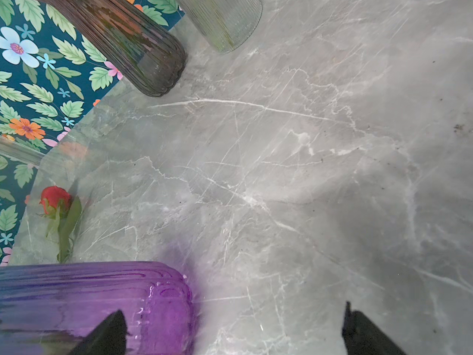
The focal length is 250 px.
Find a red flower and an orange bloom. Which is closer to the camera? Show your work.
Red flower: pixel (54, 196), depth ≈ 49.5 cm
Orange bloom: pixel (27, 128), depth ≈ 74.9 cm
Depths: 49.5 < 74.9
Answer: red flower
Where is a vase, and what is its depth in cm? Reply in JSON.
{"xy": [136, 44], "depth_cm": 36.5}
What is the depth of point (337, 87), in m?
0.228
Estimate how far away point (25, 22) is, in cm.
52.5
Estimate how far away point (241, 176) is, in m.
0.261
